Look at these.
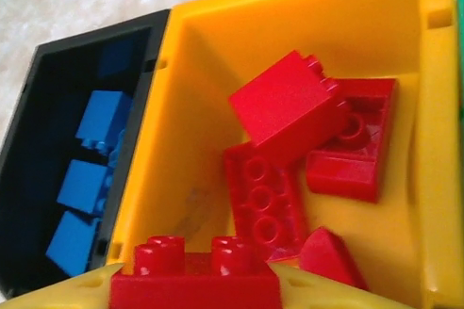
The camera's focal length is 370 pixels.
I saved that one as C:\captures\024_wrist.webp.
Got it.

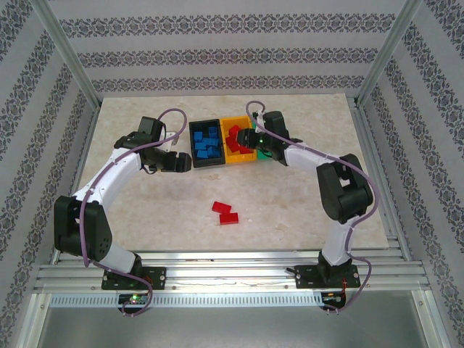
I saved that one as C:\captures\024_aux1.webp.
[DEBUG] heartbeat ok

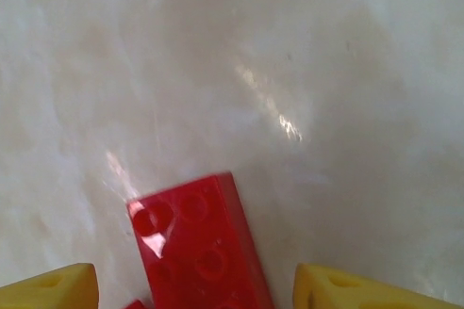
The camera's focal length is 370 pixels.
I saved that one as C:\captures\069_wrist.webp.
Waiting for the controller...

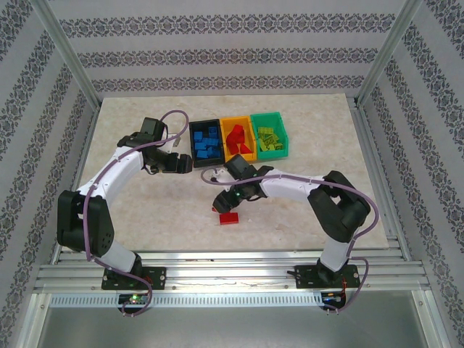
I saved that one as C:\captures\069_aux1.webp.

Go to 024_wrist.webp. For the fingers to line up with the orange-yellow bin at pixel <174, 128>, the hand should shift one centimetre left.
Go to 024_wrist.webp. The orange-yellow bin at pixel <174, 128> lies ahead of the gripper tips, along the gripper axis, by nine centimetres.
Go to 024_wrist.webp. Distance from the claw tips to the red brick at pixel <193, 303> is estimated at three centimetres.
